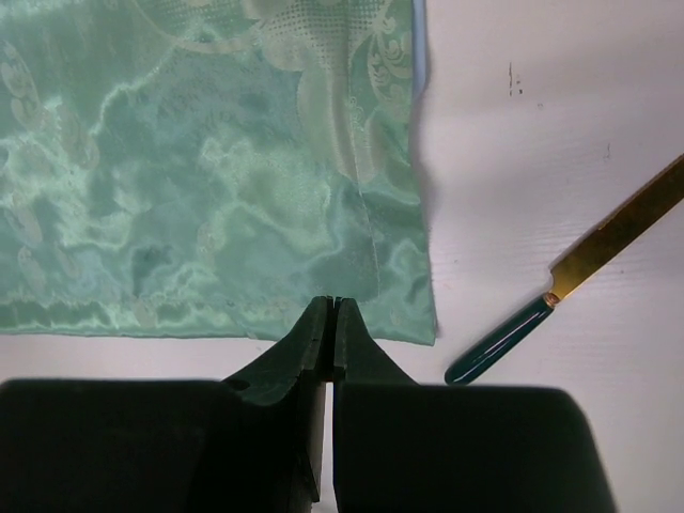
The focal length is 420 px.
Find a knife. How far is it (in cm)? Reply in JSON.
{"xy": [654, 200], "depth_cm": 19.3}
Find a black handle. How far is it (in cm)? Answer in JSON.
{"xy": [487, 352], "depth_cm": 24.6}
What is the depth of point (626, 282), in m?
0.21
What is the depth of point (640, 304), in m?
0.22
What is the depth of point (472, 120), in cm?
19.9
